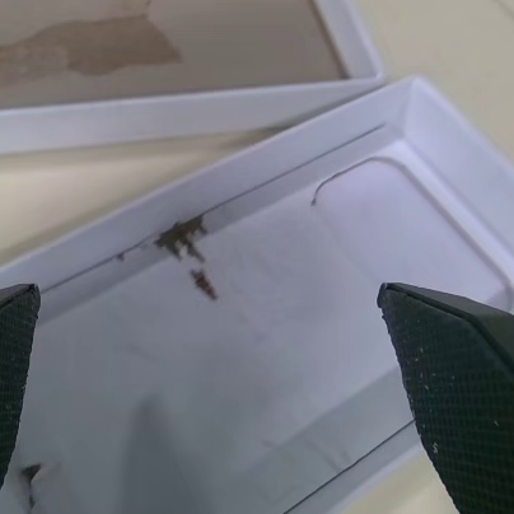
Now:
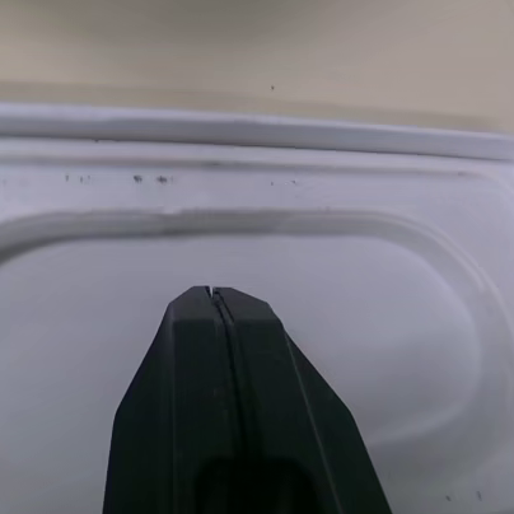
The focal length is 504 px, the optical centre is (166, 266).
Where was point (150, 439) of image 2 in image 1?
on the gripper
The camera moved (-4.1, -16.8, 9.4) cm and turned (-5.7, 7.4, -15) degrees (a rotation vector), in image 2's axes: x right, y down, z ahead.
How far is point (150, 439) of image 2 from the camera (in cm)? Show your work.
Match in image 1: it moves with the camera, so can't triangulate
Depth by eye ~ 6.1 cm
